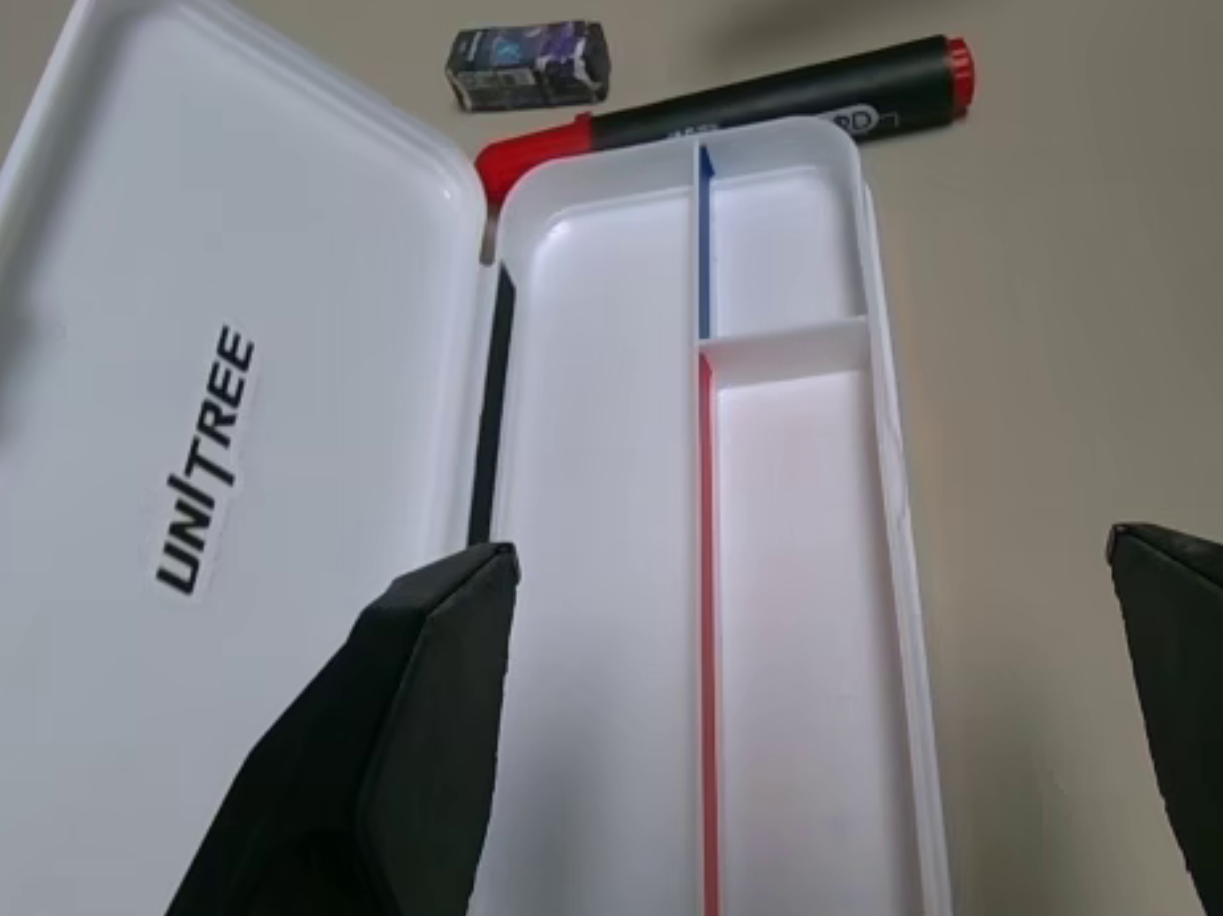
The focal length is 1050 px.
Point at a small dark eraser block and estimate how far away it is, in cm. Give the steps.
Pixel: (504, 67)
Opposite edges: (446, 72), (607, 61)
Size in the image = √((607 - 446)² + (72 - 61)²) = 161 px
True size ≈ 4.3 cm
Depth = focal length · true size / size in the image = 1050 · 4.3 / 161 = 28.0 cm
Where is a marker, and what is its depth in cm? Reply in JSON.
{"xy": [909, 86], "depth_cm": 25.3}
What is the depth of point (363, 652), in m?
0.095
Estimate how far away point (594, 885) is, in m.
0.182
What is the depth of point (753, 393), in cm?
22.6
